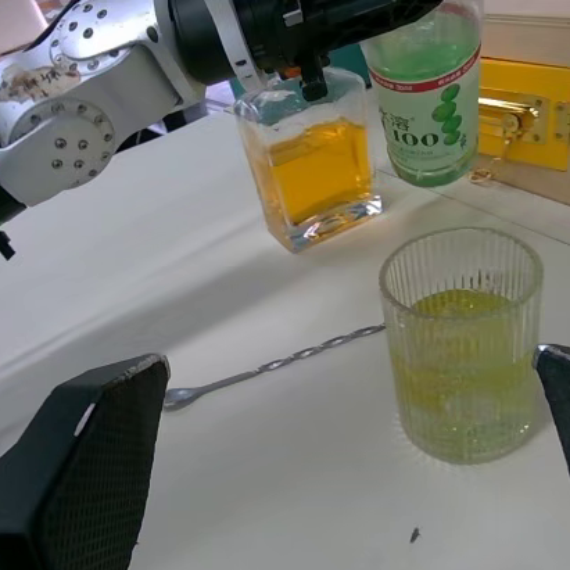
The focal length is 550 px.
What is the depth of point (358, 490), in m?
0.27
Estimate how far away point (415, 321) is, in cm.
22.3
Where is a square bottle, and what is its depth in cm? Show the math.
Location: (314, 158)
Endpoints: (253, 177), (367, 142)
Size in pixels = sqrt((367 - 253)^2 + (177 - 142)^2) = 119 px
True size ≈ 9.5 cm
Distance from the camera = focal length * true size / size in pixels = 550 * 9.5 / 119 = 43.9 cm
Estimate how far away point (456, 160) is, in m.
0.37
